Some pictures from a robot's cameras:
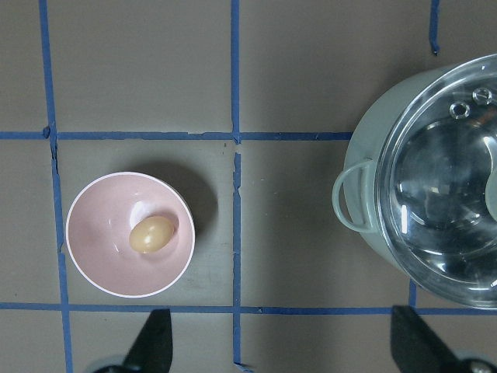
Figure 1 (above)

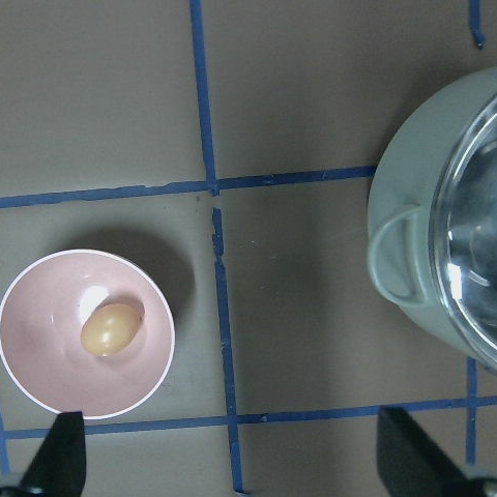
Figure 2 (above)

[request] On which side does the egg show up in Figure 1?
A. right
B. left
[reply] B
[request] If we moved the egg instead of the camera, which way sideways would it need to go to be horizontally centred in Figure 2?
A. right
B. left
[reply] A
